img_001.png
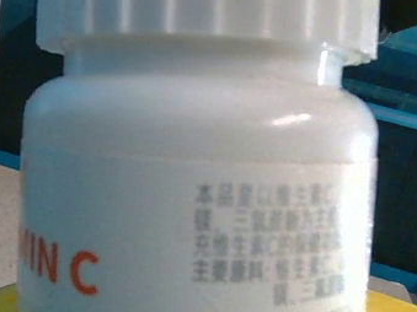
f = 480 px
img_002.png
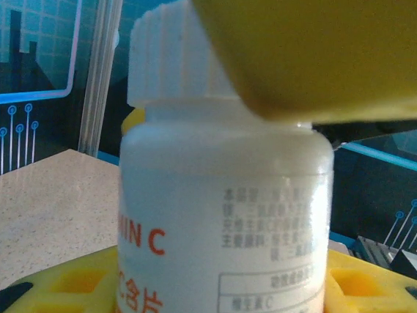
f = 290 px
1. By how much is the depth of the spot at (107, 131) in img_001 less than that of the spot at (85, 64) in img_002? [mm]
630
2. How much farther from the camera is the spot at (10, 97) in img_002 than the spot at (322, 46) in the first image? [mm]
458
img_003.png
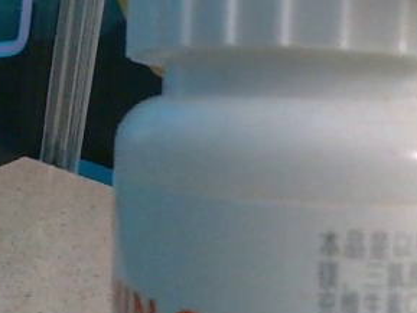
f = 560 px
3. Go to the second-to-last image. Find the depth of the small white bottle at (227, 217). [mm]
47
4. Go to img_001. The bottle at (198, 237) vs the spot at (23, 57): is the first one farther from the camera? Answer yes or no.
No
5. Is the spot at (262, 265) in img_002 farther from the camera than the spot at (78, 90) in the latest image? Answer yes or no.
No
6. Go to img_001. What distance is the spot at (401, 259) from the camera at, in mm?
724
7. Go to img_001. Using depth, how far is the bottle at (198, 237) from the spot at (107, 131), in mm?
13
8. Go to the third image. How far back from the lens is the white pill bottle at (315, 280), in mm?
45
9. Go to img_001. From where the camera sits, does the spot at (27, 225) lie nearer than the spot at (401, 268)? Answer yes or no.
Yes
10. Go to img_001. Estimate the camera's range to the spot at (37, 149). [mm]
51
